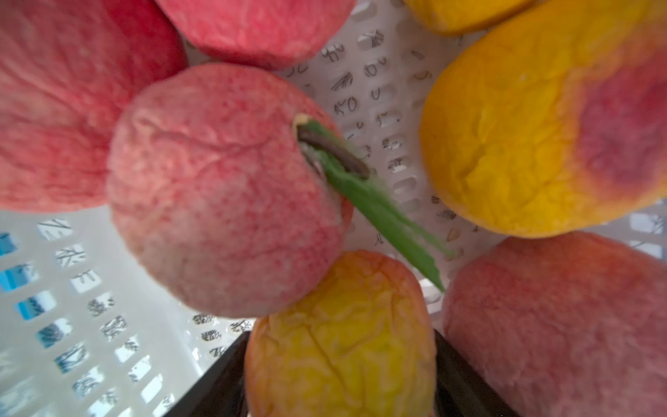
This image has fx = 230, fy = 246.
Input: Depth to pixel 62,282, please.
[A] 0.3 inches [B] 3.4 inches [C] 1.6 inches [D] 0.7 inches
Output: B
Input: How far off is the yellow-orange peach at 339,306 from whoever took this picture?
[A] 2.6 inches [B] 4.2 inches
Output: A
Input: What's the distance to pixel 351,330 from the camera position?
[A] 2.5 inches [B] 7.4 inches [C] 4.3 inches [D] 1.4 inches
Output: A
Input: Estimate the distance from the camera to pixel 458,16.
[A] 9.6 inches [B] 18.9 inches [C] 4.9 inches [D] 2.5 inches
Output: D
